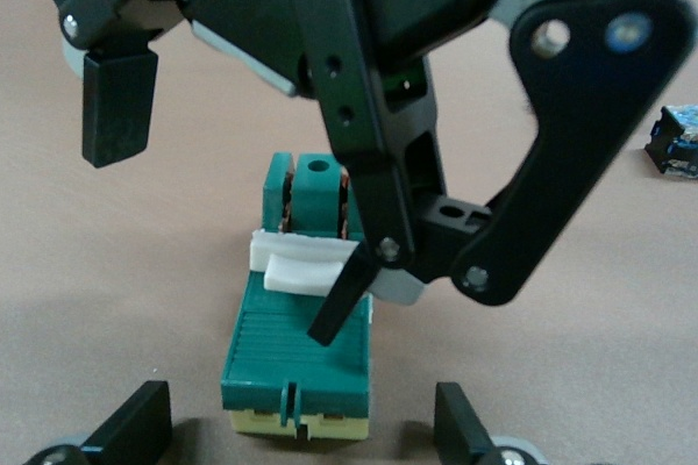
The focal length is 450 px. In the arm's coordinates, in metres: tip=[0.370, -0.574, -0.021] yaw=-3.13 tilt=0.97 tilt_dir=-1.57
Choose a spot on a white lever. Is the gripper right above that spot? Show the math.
White lever: pixel (298, 263)
Where the gripper would land: (301, 407)
Offset right in the image ≈ 0.000 m
Offset up in the image ≈ 0.019 m
Image right, in the arm's axes = (cos(yaw), sin(yaw)) = (cos(-3.13), sin(-3.13)) = (-1.000, -0.012)
Image up, in the arm's axes = (-sin(yaw), cos(yaw)) = (0.012, -1.000)
Move = offset right · image right + offset up · image up = 0.000 · (-1.000, -0.012) + 0.019 · (0.012, -1.000) = (0.000, -0.019) m
Target = tip + move = (0.370, -0.574) + (0.000, -0.019) = (0.370, -0.593) m
Distance to move = √(0.000² + (-0.019)²) = 0.019 m
Lined up (within 0.02 m)? 0.019 < 0.02, so yes
